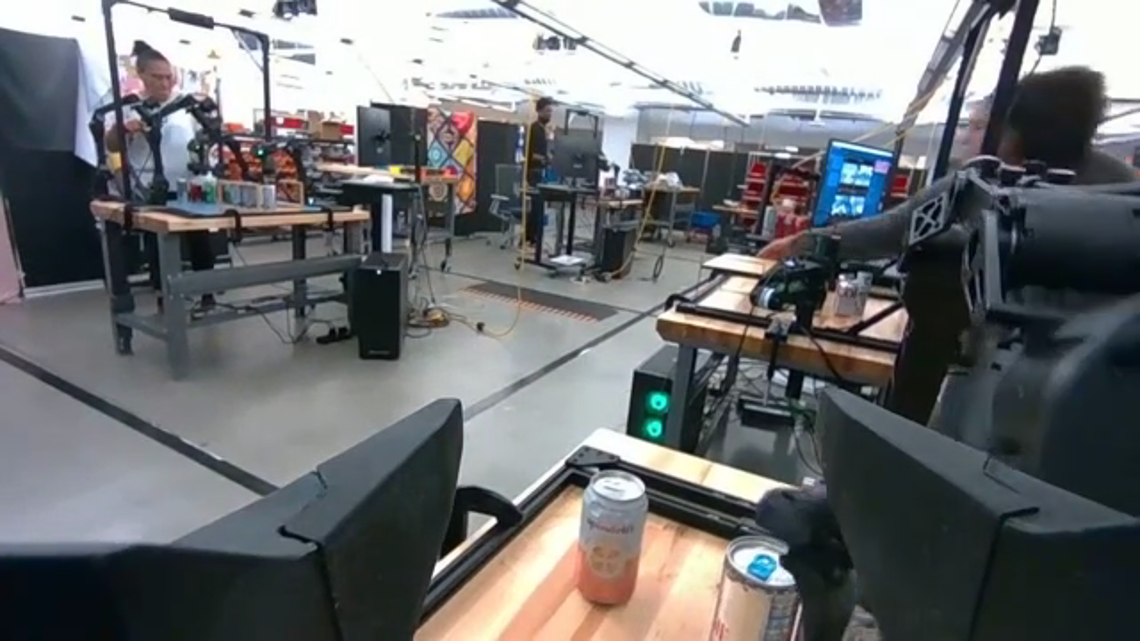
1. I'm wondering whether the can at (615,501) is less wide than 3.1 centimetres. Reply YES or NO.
NO
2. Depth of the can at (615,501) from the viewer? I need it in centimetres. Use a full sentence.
The can at (615,501) sits 55.7 centimetres from the camera.
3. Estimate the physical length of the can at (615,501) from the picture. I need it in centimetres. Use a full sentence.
Based on the photo, the length of the can at (615,501) is estimated at 13.2 centimetres.
